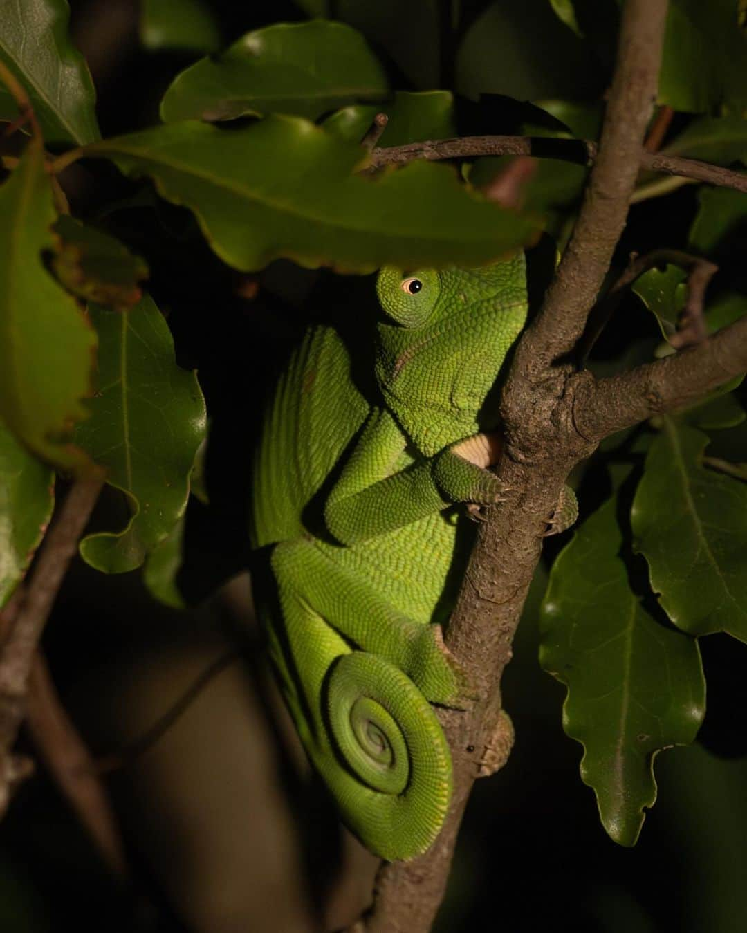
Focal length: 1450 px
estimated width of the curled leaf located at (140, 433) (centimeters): 2.8
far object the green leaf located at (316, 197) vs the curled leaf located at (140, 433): curled leaf
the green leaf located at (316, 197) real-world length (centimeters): 7.9
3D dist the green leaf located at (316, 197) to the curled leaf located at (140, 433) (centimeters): 9.3
